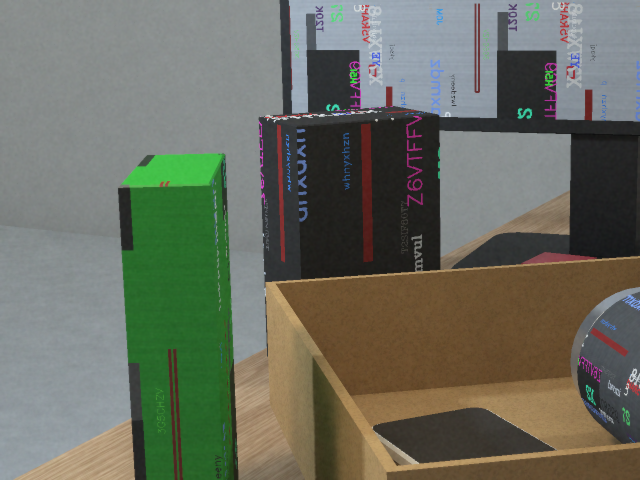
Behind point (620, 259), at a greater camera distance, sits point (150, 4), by 3493 millimetres.
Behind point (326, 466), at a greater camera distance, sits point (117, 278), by 3362 millimetres.
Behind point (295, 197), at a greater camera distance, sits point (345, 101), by 349 millimetres.
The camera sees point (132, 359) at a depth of 542 millimetres.
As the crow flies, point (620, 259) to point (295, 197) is 201 millimetres.
